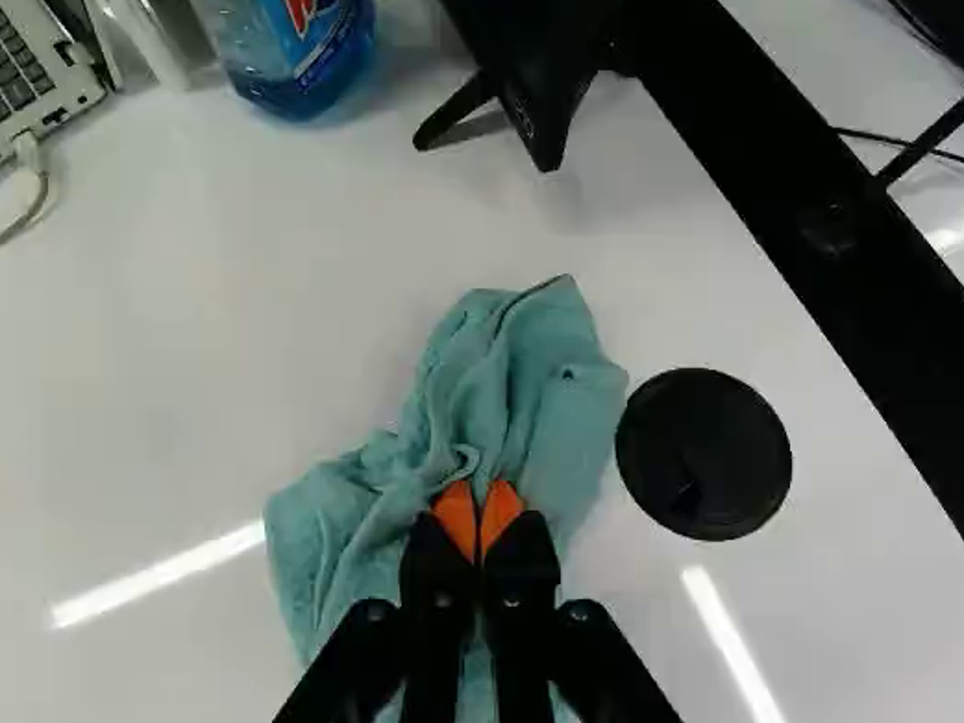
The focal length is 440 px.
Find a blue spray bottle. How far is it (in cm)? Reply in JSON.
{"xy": [285, 28], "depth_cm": 23.2}
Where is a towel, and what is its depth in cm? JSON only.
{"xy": [522, 387], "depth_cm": 22.0}
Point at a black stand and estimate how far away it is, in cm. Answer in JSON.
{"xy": [541, 36], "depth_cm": 17.6}
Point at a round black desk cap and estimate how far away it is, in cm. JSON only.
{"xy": [702, 455], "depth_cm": 22.8}
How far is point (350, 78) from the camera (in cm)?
28.2
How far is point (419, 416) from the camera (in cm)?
21.4
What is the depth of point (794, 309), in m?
0.251
